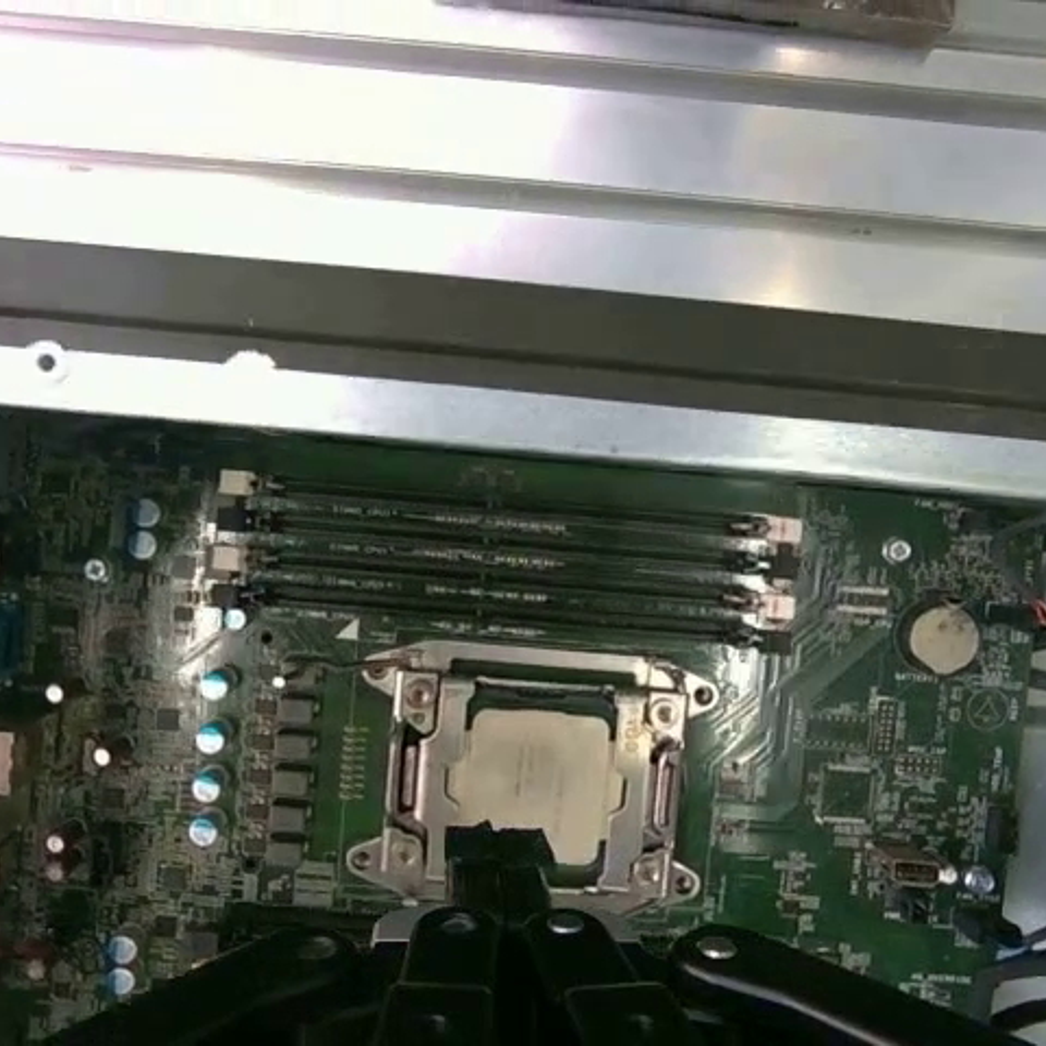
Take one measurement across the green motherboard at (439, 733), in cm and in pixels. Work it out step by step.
True size ≈ 28.9 cm
Edge pixels: (14, 733), (1020, 733)
Apparent size = 1020 − 14 = 1006 px
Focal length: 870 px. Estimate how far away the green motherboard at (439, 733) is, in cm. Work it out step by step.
Depth = focal length × true size / apparent size = 870 × 28.9 / 1006 = 25.0 cm
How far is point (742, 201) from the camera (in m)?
0.27
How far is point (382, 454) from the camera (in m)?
0.25
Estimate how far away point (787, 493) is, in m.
0.25
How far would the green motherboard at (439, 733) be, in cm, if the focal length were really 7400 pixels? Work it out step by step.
Depth = focal length × true size / apparent size = 7400 × 28.9 / 1006 = 212.6 cm
